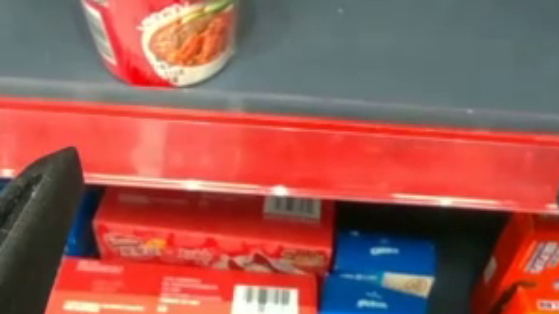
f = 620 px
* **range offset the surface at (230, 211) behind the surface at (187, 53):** 28.8 centimetres
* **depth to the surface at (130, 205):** 58.6 centimetres
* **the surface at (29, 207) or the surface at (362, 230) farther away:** The surface at (362, 230)
